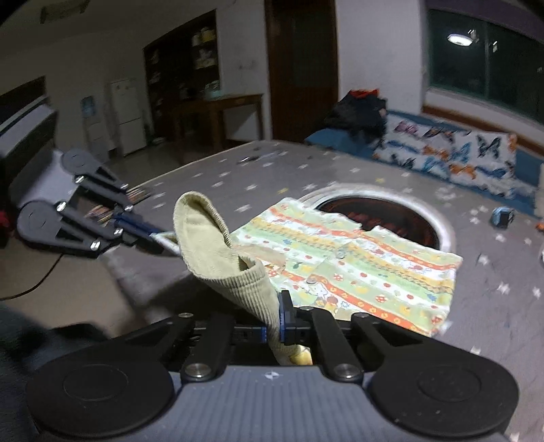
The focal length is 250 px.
distance camera point (154,121)
Measure in feet. Roughly is fine. Tell me briefly. -> It's 13 ft away.
Between point (385,293) and point (421,163), which is further from where the shot was taken? Tell me briefly. -> Point (421,163).
Along the viewing direction, how far away is point (465,267) in feet? Roughly is fine. Tell me briefly. -> 1 ft or so.
Find the depth of point (288,118). Measure in feet. Roughly is fine. Tell me briefly. -> I'd estimate 8 ft.
Compare the depth of point (253,173) and point (239,50); which is closer to the camera? Tell me briefly. -> The nearer one is point (253,173).
How far are point (421,163) and point (154,121) from each other in feet? Roughly is fine. Tell me briefly. -> Approximately 15 ft.
Point (239,50) is how far from point (465,267) in feet? Roughly is fine. Tell me briefly. -> roughly 10 ft
